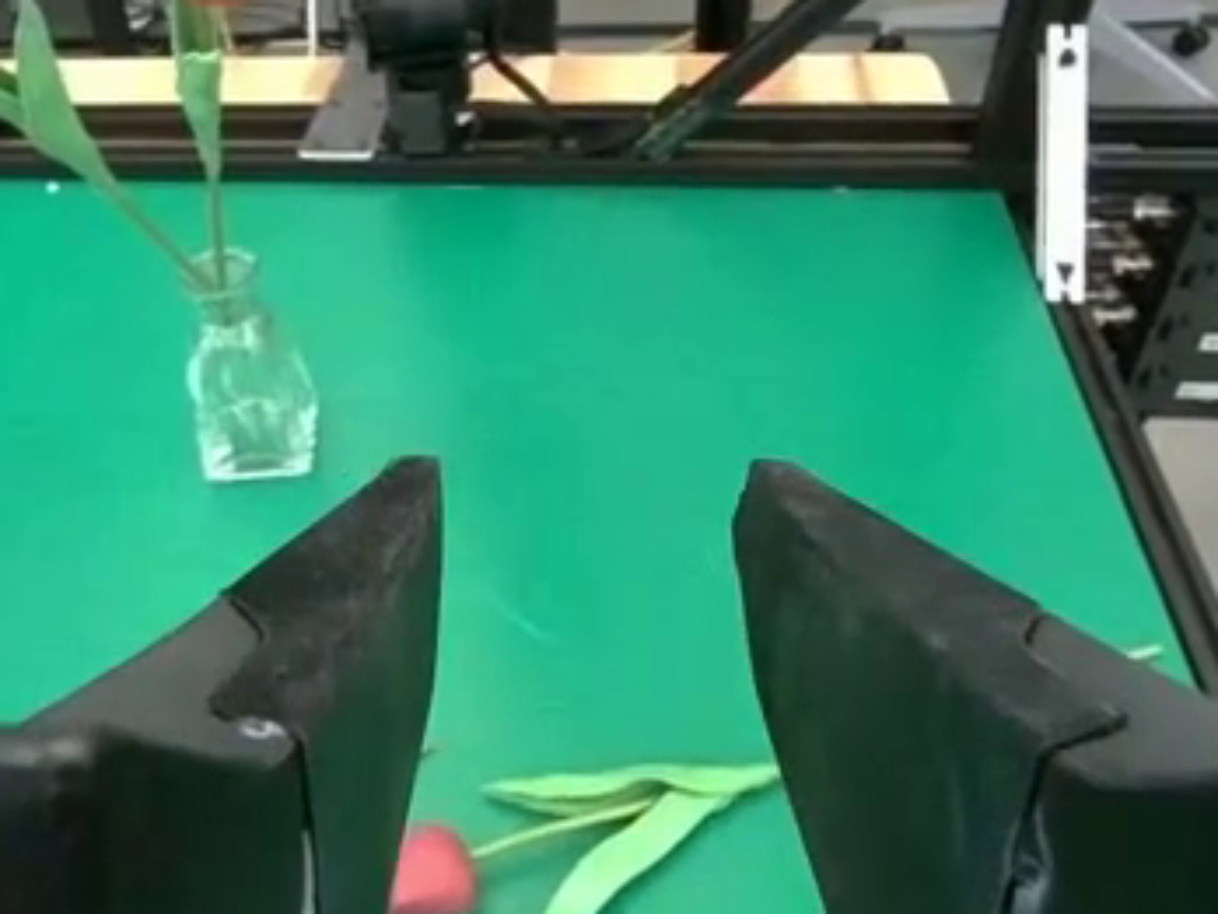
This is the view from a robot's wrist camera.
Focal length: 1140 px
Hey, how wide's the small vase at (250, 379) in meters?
0.052
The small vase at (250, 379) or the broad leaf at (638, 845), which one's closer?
broad leaf
